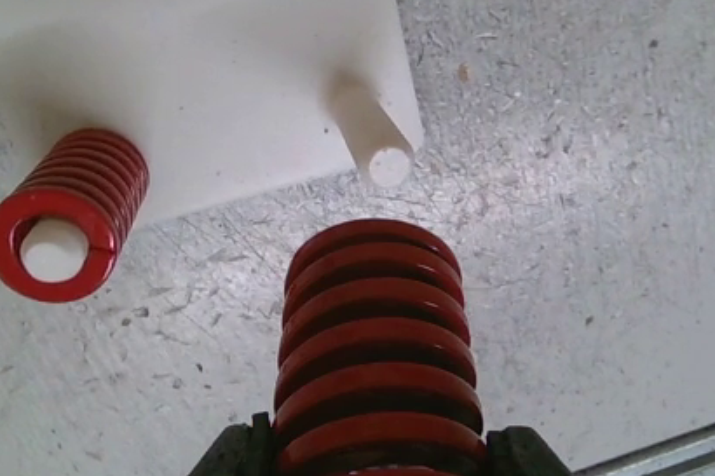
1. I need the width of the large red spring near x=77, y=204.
3 cm
